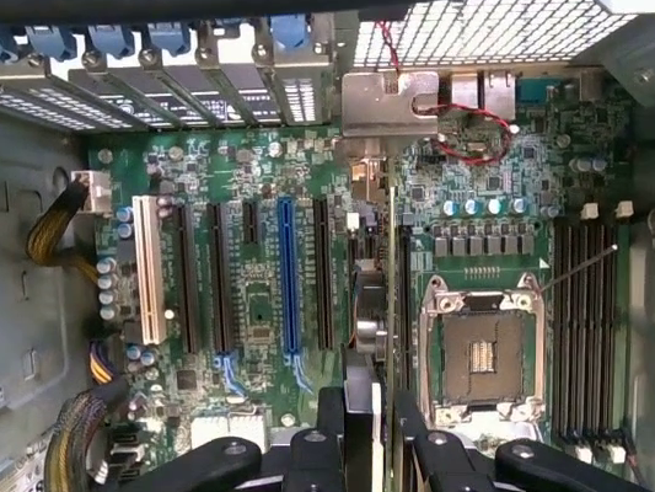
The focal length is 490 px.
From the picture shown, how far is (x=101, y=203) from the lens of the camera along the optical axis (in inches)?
10.85

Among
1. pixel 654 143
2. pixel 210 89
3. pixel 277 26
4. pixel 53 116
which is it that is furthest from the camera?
pixel 654 143

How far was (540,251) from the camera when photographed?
29.1cm

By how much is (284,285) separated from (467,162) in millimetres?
130

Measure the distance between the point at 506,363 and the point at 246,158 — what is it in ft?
0.66

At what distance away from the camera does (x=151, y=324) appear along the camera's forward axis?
0.28 m

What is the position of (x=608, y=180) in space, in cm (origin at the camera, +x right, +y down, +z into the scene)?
(16.8, -3.9, 28.9)

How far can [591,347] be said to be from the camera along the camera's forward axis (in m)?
0.29

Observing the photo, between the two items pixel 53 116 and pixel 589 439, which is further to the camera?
pixel 589 439

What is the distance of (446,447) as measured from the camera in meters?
0.10

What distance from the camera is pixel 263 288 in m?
0.29

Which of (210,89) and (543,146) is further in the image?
(543,146)

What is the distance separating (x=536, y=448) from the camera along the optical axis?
10.1 cm

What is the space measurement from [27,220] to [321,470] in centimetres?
21.8

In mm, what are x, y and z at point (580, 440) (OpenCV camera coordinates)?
(154, 119, 287)

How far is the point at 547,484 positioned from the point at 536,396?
226mm

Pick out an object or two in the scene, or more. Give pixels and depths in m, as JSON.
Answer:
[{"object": "processor socket", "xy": [482, 351], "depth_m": 0.292}]

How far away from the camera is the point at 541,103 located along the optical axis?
28.5 centimetres
